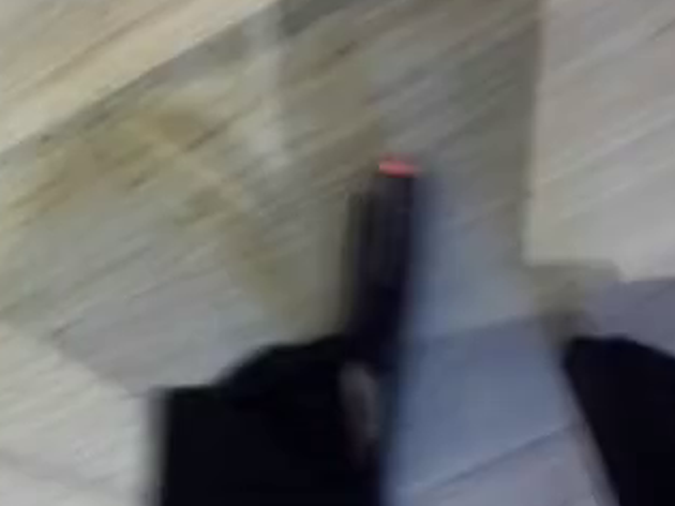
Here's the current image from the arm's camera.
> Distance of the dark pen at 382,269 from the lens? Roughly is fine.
0.19 meters
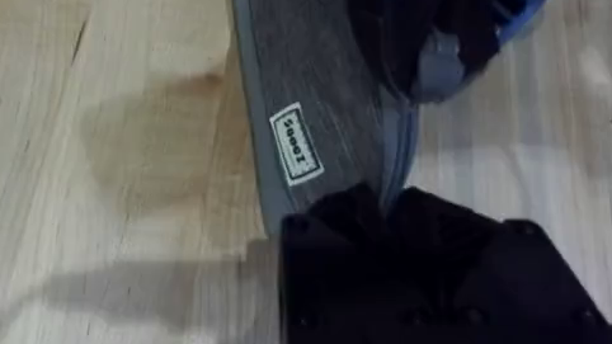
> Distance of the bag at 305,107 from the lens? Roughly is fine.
0.22 meters
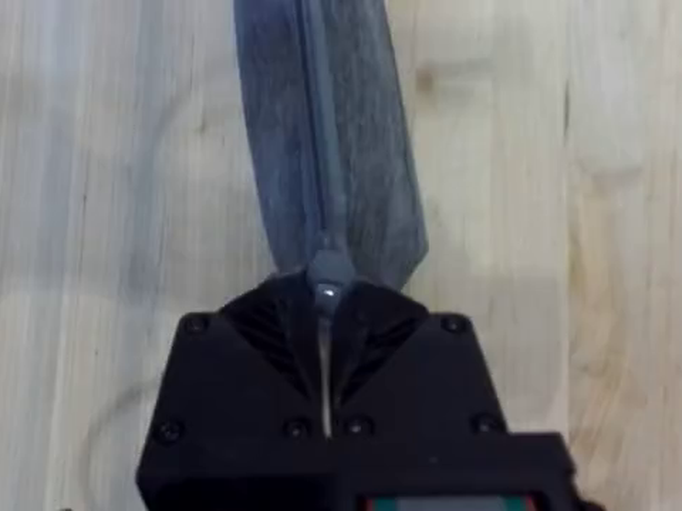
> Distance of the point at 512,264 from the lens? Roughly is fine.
0.30 meters
